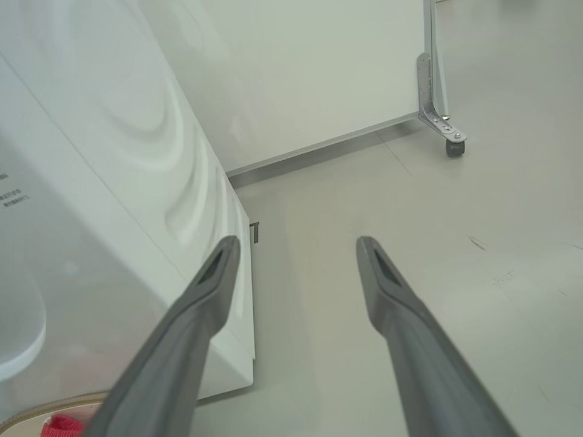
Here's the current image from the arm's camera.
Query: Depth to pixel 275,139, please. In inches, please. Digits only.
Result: 34.8
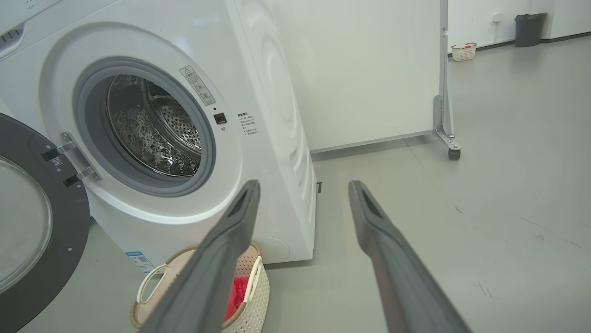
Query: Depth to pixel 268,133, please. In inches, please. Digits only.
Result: 18.1
